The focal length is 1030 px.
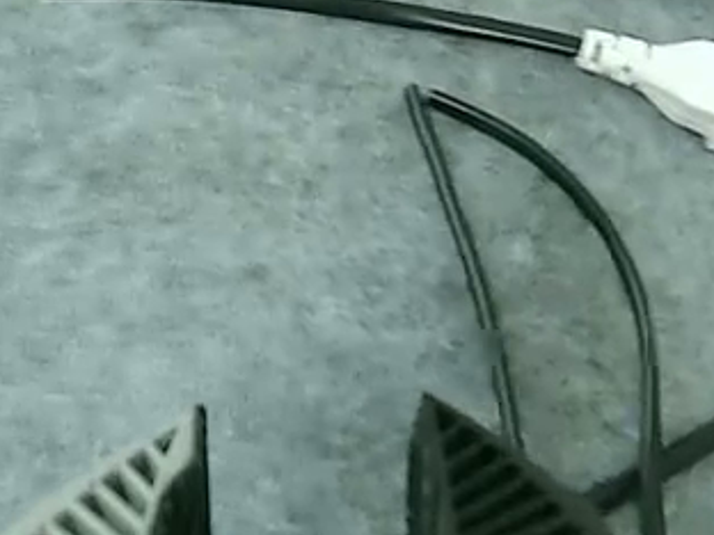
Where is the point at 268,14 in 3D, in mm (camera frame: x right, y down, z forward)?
(-20, -58, 236)

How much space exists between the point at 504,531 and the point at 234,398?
0.341 ft

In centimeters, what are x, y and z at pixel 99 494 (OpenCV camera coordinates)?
(-2.7, 2.4, 10.8)

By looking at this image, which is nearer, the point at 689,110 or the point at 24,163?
the point at 24,163

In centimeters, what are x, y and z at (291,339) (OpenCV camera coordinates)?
(-1.3, 1.4, 20.6)

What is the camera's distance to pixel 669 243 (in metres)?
0.23

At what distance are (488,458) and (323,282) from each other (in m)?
0.10

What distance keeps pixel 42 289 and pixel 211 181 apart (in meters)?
0.04

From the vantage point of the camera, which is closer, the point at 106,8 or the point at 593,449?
the point at 593,449

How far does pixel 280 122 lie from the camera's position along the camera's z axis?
0.739ft

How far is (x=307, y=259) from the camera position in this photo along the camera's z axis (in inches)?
8.39

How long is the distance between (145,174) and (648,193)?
4.35 inches

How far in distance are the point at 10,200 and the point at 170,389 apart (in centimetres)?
5.2

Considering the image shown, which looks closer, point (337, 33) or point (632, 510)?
point (632, 510)

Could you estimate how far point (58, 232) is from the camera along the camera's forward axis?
20.7cm

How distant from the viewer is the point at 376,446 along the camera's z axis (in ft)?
0.66

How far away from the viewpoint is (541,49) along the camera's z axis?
241mm

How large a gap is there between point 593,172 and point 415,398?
2.69 inches

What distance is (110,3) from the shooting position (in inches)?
9.08

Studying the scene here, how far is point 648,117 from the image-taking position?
0.24m

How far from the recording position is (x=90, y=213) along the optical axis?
0.21 metres
